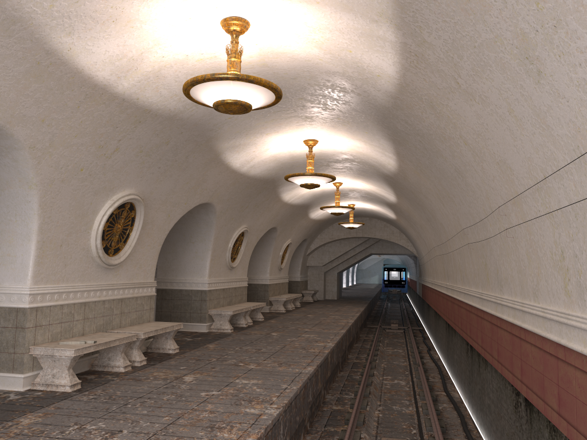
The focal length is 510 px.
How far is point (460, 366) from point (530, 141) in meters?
8.20

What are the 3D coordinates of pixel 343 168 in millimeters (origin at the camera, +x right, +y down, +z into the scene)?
(1230, -1272, 12461)

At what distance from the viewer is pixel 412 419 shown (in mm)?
9154

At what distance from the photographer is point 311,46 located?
18.3 feet

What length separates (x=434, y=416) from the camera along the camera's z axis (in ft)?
26.6

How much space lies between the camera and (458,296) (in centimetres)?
1012

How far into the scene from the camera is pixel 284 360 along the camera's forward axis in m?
8.41

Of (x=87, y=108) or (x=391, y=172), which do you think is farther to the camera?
(x=391, y=172)

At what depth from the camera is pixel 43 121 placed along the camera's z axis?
5423 millimetres

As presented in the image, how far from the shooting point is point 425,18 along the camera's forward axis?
3791 mm

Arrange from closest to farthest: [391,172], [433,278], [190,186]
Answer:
[190,186]
[391,172]
[433,278]

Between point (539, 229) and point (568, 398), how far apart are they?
4.31 feet

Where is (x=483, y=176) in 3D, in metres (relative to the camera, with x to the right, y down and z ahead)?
(2.01, -0.46, 5.38)

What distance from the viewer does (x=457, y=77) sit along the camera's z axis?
4.21m

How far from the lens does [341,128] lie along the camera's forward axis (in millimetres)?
8798

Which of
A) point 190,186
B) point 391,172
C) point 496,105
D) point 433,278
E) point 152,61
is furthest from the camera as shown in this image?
point 433,278

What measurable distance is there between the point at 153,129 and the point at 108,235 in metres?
1.80

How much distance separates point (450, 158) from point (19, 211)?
17.3 ft

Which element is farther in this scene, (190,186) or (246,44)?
(190,186)

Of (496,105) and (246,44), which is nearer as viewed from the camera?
(496,105)

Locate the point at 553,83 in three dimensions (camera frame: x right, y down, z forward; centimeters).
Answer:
(148, -78, 290)

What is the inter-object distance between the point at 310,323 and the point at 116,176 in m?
8.31

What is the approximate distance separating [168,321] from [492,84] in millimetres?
10058
